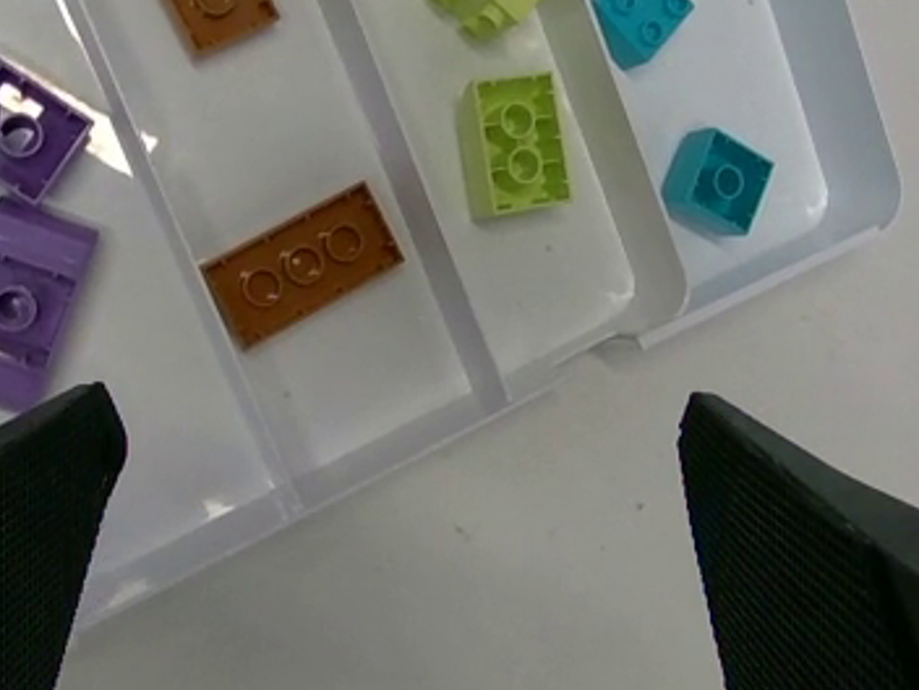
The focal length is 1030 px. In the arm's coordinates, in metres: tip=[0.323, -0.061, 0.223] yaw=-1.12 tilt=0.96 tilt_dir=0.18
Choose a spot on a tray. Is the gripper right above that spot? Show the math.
Tray: pixel (834, 152)
Where the gripper would land: (199, 355)
Offset right in the picture ≈ 0.257 m
Offset up in the picture ≈ 0.084 m
Picture right, in the arm's axes = (cos(yaw), sin(yaw)) = (cos(-1.12), sin(-1.12)) = (0.436, -0.900)
Picture up, in the arm's axes = (-sin(yaw), cos(yaw)) = (0.900, 0.436)
Move = offset right × picture right + offset up × picture up = 0.257 × (0.436, -0.900) + 0.084 × (0.900, 0.436) = (0.188, -0.195) m
Goal = tip + move = (0.323, -0.061) + (0.188, -0.195) = (0.511, -0.256) m
Length of the move = √(0.188² + (-0.195)²) = 0.271 m
Lined up (within 0.02 m)? 0.271 ≥ 0.02, so no
